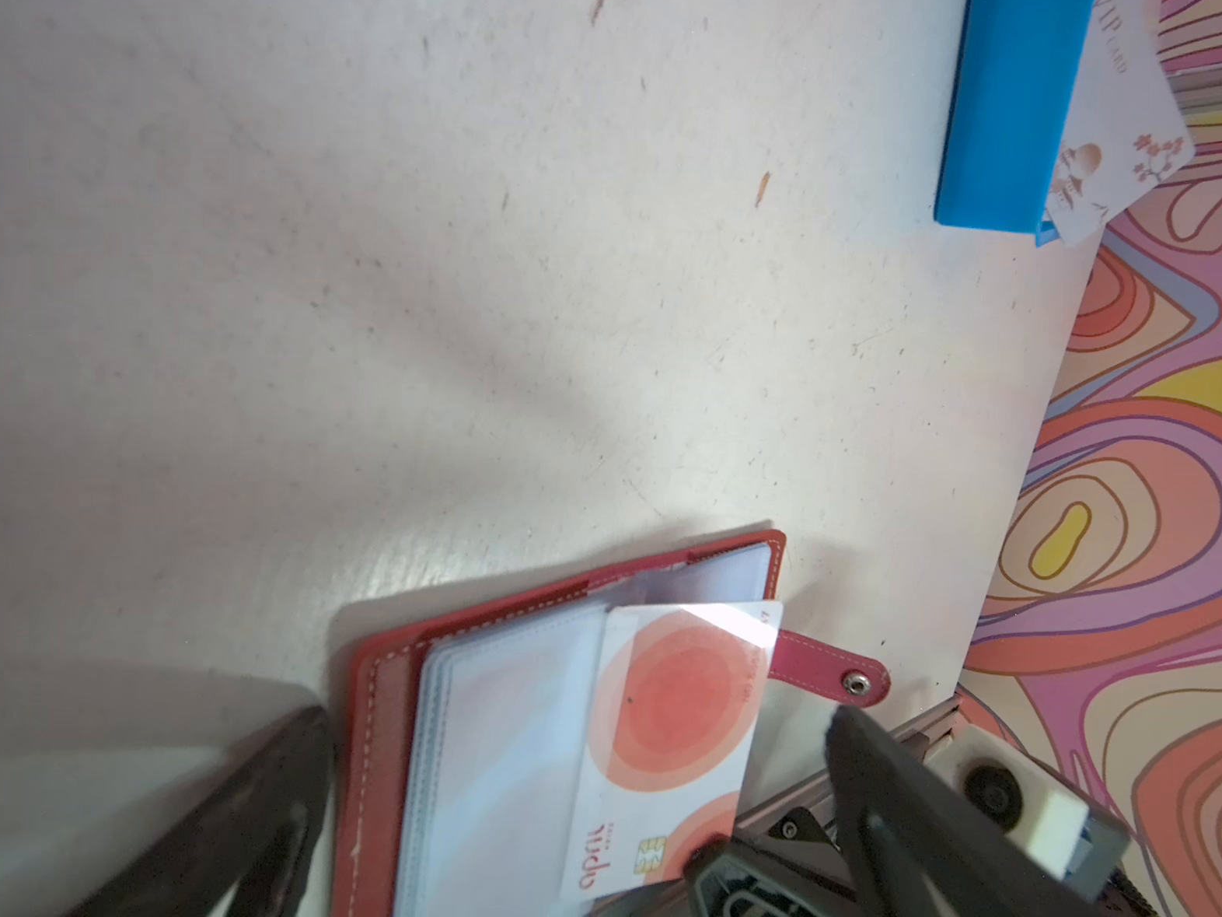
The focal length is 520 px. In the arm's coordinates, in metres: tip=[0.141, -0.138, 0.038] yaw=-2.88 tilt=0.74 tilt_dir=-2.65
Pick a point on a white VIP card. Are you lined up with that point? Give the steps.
White VIP card: at (1128, 144)
Spot straight below the gripper: (510, 678)
Error right in the image ≈ 0.286 m
Error up in the image ≈ 0.121 m
Image right, in the arm's axes = (cos(yaw), sin(yaw)) = (cos(-2.88), sin(-2.88)) = (-0.966, -0.259)
Image up, in the arm's axes = (-sin(yaw), cos(yaw)) = (0.259, -0.966)
Move = error right × image right + error up × image up = 0.286 × (-0.966, -0.259) + 0.121 × (0.259, -0.966) = (-0.245, -0.191) m
Goal = tip + move = (0.141, -0.138) + (-0.245, -0.191) = (-0.104, -0.329) m
Length of the move = √((-0.245)² + (-0.191)²) = 0.311 m
Lined up (within 0.02 m)? 0.311 ≥ 0.02, so no
